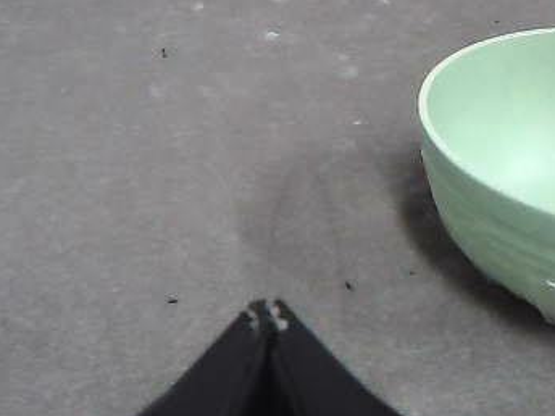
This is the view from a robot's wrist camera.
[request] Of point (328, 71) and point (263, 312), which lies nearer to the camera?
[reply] point (263, 312)
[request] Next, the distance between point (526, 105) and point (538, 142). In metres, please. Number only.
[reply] 0.018
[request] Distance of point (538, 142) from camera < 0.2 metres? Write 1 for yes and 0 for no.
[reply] 0
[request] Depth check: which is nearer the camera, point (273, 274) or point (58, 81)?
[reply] point (273, 274)
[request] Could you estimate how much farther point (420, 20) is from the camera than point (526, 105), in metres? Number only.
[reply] 0.199
